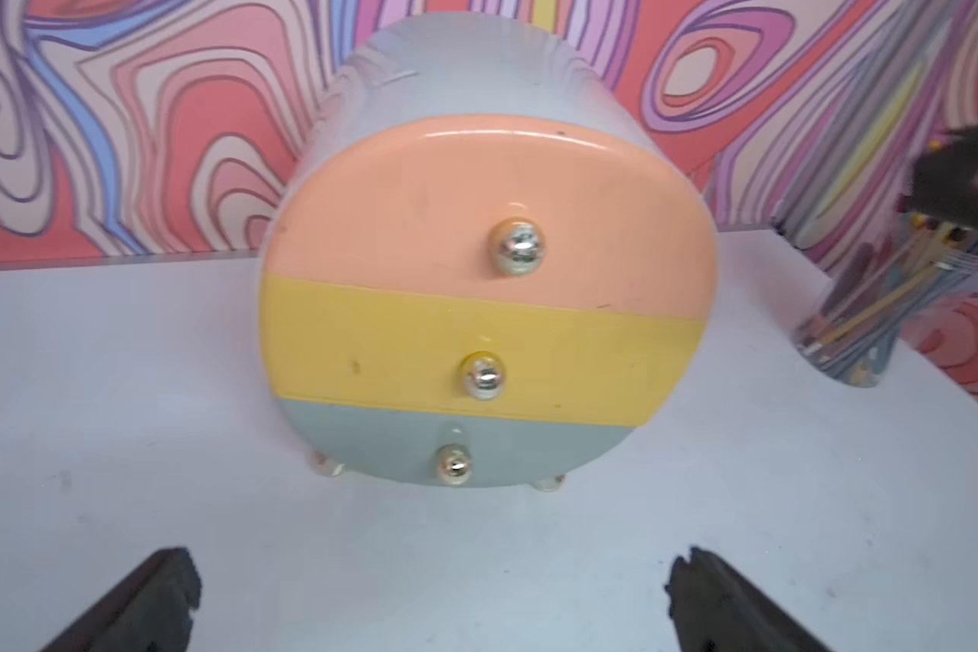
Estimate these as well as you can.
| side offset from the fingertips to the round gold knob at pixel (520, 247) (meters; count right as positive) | 0.03 |
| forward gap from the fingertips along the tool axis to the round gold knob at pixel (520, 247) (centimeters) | 11 |
